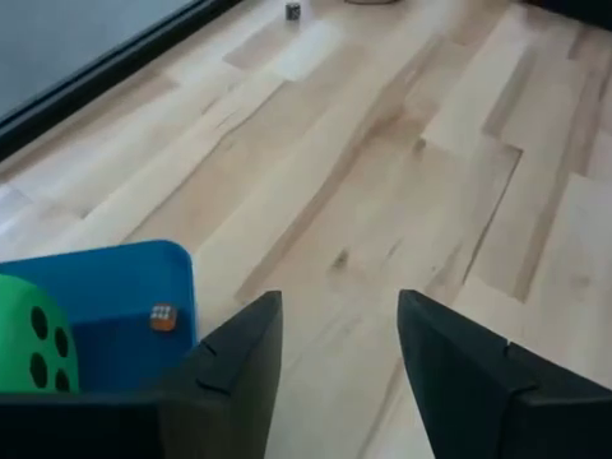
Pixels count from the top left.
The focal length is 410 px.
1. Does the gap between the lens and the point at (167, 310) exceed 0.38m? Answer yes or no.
no
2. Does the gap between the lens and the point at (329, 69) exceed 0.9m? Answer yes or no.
no
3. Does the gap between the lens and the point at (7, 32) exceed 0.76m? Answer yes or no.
no
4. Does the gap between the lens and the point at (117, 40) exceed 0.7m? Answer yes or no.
no
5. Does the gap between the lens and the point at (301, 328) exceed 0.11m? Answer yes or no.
yes
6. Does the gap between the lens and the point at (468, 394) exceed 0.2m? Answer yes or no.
no
